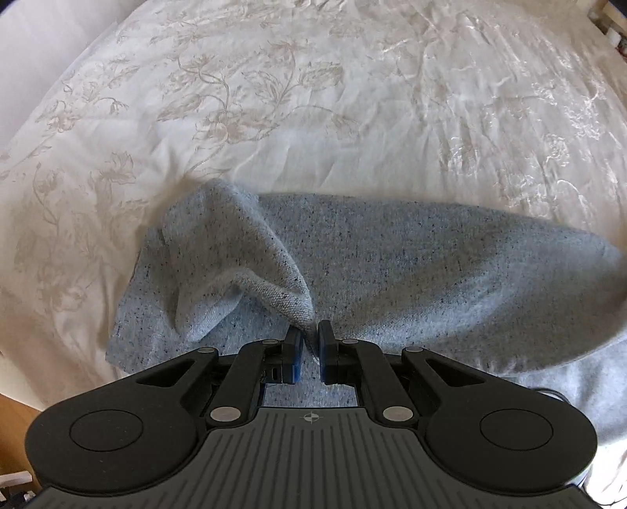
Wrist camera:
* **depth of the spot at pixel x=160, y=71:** 30.9 cm.
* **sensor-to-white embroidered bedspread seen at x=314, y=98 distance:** 28.2 cm.
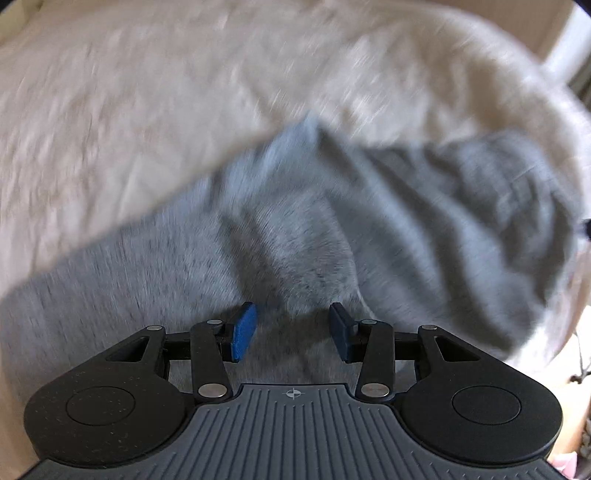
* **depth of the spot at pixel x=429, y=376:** 6.3 cm.
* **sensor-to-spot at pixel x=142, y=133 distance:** 21.1 cm.
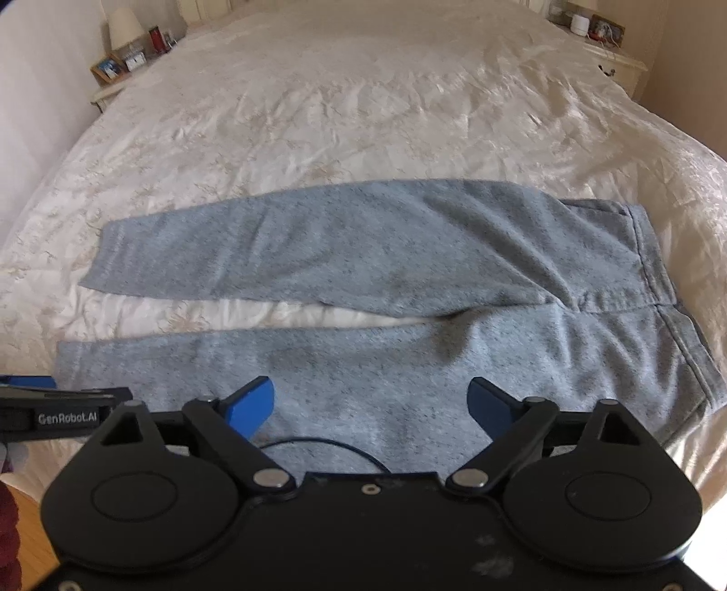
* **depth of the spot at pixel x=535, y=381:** 31.0 cm.
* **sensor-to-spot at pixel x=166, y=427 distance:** 7.5 cm.
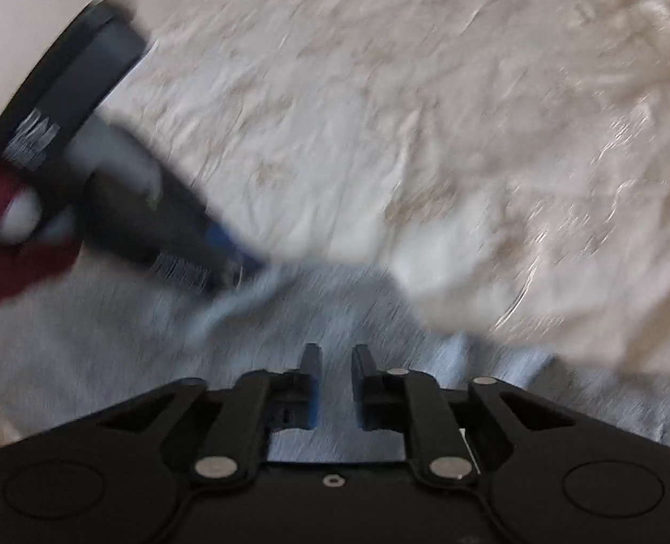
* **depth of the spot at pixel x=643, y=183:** 20.2 cm.
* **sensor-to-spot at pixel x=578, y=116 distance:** 24.8 cm.
